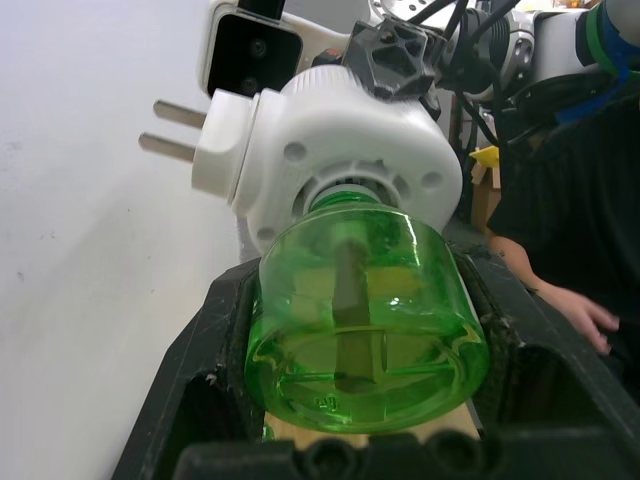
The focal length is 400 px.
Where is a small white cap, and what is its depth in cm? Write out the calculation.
Pixel: (218, 159)
Edge pixels: (199, 139), (245, 151)
Apparent size = sqrt((245 - 199)^2 + (151 - 139)^2) = 48 px
True size ≈ 1.2 cm
Distance = focal length * true size / apparent size = 400 * 1.2 / 48 = 10.0 cm
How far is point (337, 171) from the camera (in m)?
0.10
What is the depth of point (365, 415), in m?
0.08
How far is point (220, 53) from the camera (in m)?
0.18
